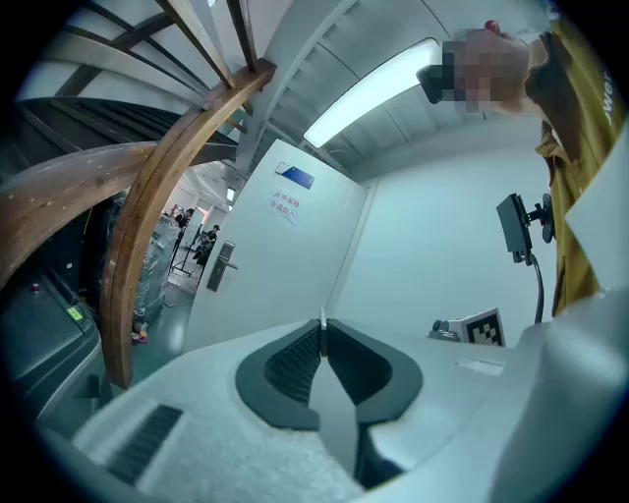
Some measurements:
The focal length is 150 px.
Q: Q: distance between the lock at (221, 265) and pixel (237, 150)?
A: 194.4 cm.
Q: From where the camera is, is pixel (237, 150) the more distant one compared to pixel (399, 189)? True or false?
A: True.
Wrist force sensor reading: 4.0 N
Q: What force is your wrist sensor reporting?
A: My wrist force sensor is reading 4.0 N.
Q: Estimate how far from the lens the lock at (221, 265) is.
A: 85.3 cm.
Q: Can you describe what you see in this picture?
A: A fisheye view over a gripper with dark jaws shows a white door standing open, curved wooden beams on the left, a bright ceiling light, and a person in a mustard-yellow top on the right.
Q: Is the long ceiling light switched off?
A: No, it's lit.
